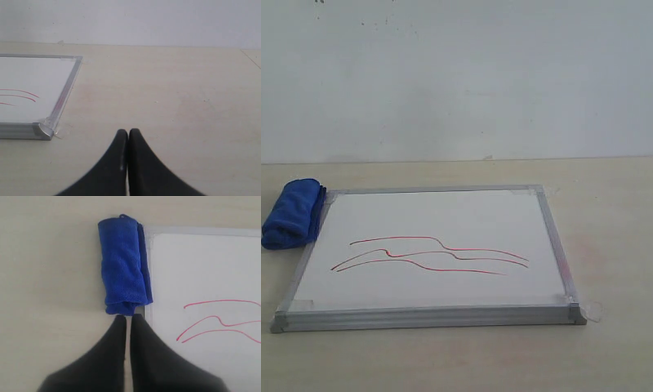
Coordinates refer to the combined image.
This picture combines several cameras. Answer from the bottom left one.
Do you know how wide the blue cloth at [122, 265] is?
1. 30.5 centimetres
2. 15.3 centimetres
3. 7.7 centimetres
3. 7.7 centimetres

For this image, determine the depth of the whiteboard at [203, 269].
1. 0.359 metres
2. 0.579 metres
1. 0.359 metres

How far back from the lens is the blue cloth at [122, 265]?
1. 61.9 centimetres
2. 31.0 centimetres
2. 31.0 centimetres

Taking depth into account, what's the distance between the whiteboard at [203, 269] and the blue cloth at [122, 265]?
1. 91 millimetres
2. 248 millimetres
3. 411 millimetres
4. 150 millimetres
4. 150 millimetres

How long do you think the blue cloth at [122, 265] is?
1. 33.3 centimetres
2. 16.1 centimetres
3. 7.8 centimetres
2. 16.1 centimetres

